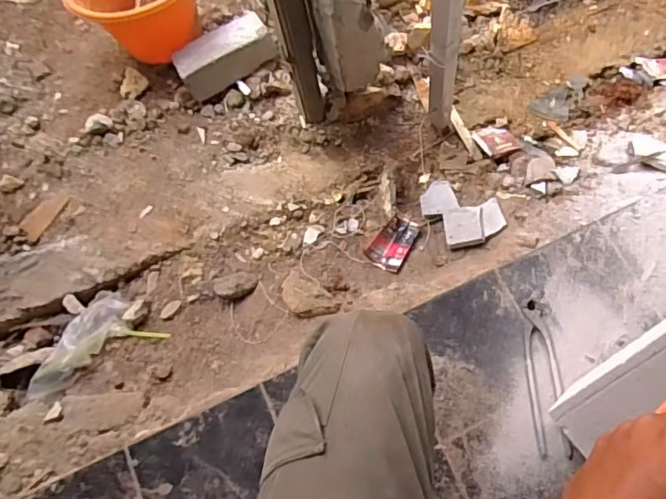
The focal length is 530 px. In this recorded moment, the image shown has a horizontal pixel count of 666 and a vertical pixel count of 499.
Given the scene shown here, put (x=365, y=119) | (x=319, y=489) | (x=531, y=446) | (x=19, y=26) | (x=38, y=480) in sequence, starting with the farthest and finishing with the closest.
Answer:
(x=19, y=26) → (x=365, y=119) → (x=38, y=480) → (x=531, y=446) → (x=319, y=489)

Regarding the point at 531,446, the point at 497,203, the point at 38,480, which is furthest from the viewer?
the point at 497,203

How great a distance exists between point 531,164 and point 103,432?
0.855 metres

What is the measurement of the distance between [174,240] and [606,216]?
2.586 feet

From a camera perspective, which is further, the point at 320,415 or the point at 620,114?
the point at 620,114

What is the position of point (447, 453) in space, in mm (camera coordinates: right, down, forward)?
(168, 291, 750)

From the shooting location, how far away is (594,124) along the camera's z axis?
3.431 feet

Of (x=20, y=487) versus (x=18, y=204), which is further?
(x=18, y=204)

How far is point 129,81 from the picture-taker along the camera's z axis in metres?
1.199

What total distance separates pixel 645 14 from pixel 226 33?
0.939m

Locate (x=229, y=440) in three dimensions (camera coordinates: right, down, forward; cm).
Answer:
(-13.8, 27.0, 79.5)

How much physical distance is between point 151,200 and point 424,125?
560mm

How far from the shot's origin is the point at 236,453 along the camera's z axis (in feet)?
2.592

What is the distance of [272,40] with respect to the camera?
3.760 ft

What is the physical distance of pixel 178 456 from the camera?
0.795 metres

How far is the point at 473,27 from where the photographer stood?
3.700 feet

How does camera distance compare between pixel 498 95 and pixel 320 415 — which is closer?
pixel 320 415

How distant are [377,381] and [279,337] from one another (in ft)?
1.446

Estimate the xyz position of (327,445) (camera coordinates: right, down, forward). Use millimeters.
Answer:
(0, 170, 475)

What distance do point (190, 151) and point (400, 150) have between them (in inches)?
16.77

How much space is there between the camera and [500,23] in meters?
1.130

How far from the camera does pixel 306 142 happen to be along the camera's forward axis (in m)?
1.110

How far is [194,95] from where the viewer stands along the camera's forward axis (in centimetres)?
114.0
